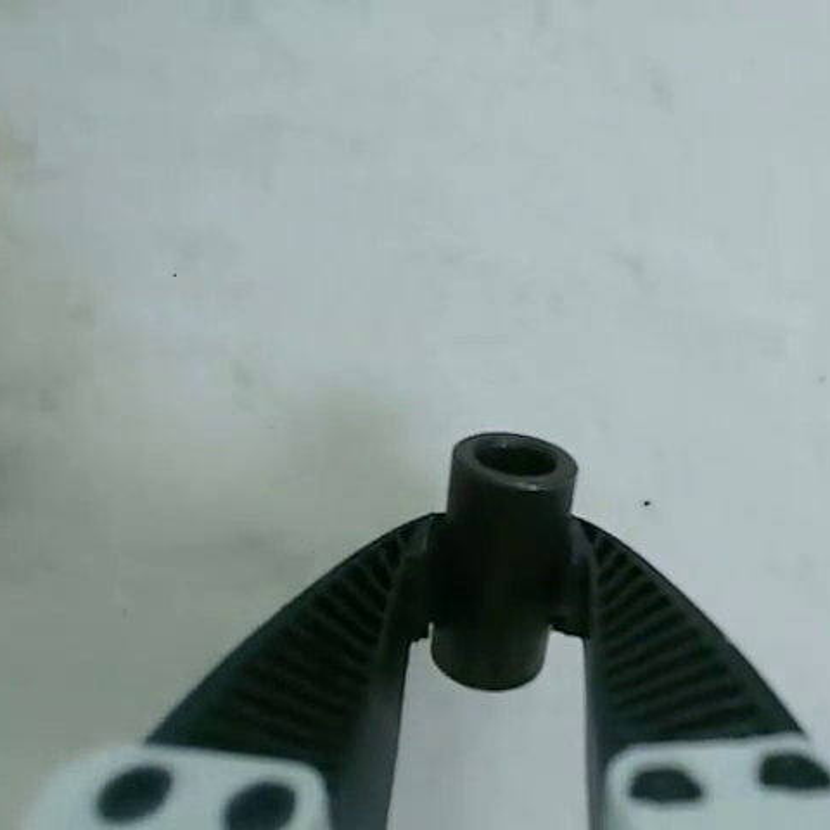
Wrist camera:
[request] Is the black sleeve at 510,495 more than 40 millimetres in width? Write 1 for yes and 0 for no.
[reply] 0
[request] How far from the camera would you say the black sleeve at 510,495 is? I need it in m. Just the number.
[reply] 0.113
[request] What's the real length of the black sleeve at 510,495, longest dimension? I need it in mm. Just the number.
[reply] 41
